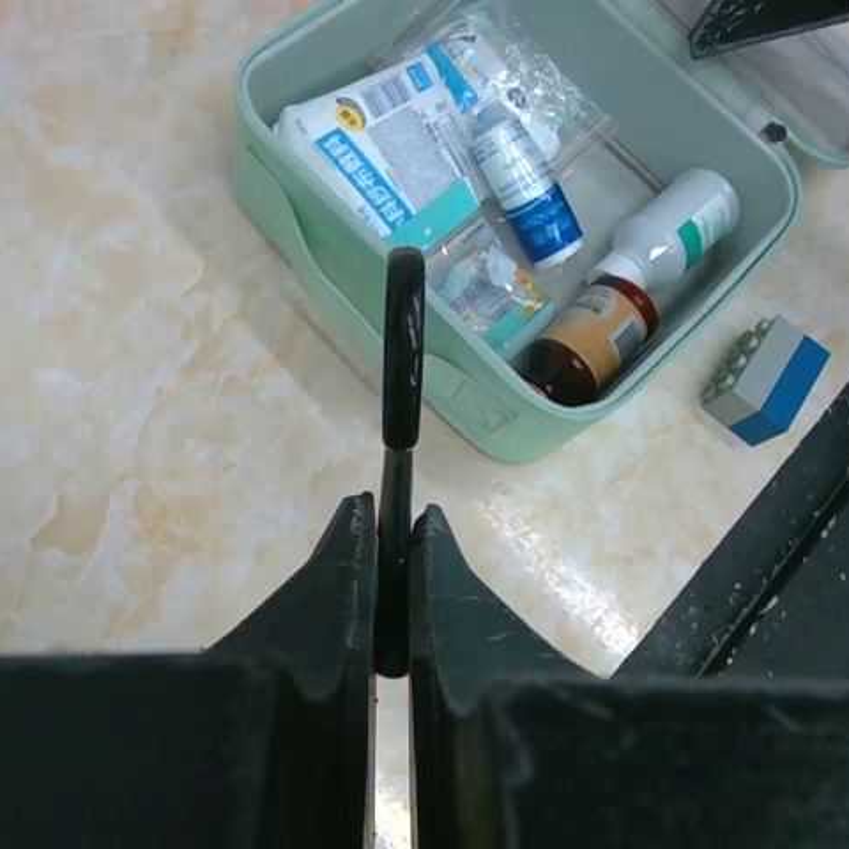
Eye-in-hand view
How far should the jaws open to grab the small blue-banded bottle at x=506, y=151? In mm, please. -> 31
Actual length of the small blue-banded bottle at x=506, y=151, please. In mm, please. -> 96
The white bottle at x=683, y=221 to the small blue-banded bottle at x=506, y=151, how far? In mm, please. -> 108
